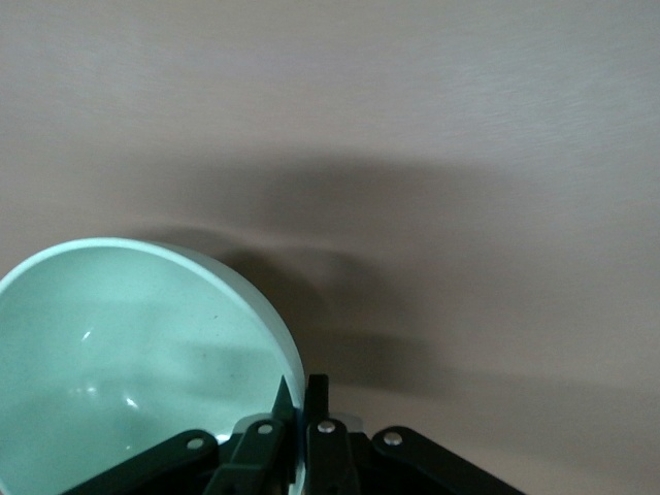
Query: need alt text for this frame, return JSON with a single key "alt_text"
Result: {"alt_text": "Black gripper fingers at the rim of a pale mint-green bowl, with soft shadows on a plain beige surface"}
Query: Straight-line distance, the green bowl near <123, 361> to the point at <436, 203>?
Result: 0.154 m
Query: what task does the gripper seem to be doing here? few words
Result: Gripping a bowl by its rim
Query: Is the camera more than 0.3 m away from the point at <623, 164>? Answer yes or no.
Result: no
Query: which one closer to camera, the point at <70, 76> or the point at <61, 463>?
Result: the point at <61, 463>
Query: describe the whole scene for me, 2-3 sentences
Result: A pale mint-green bowl sits at the lower left, partly cut off by the frame, with black gripper fingers at its rim. The bowl looks empty apart from a few tiny specks and some glints of light. The rest of the view is a plain greyish-beige surface with soft, overlapping shadows.
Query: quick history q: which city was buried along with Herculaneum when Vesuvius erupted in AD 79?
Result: Pompeii
